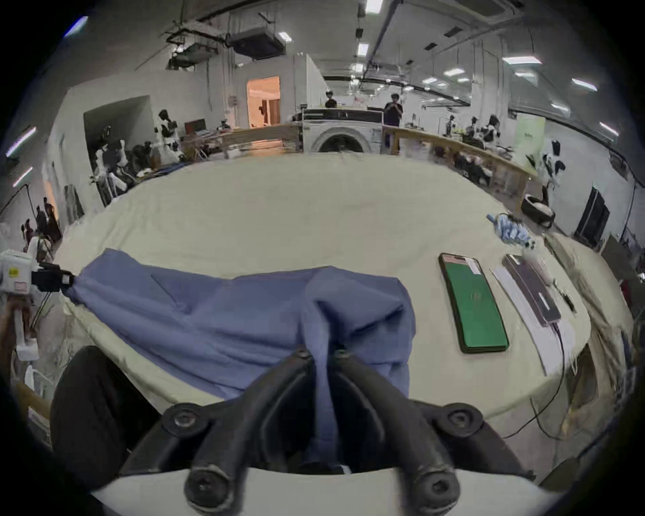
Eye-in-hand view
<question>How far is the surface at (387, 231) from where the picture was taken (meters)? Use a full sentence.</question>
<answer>The depth of the surface at (387, 231) is 0.323 meters.</answer>
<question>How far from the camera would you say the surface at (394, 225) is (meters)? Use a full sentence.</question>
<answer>From the lens, the surface at (394, 225) is about 0.339 meters away.</answer>
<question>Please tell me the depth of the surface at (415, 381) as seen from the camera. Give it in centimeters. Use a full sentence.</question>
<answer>From the lens, the surface at (415, 381) is about 14.1 centimeters away.</answer>
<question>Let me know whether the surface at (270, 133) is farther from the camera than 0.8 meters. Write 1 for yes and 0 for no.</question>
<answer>1</answer>
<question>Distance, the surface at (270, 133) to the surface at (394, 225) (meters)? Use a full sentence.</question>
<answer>Taking depth into account, the surface at (270, 133) and the surface at (394, 225) are 1.479 meters apart.</answer>
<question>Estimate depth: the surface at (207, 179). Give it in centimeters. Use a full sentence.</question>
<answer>From the lens, the surface at (207, 179) is about 62.0 centimeters away.</answer>
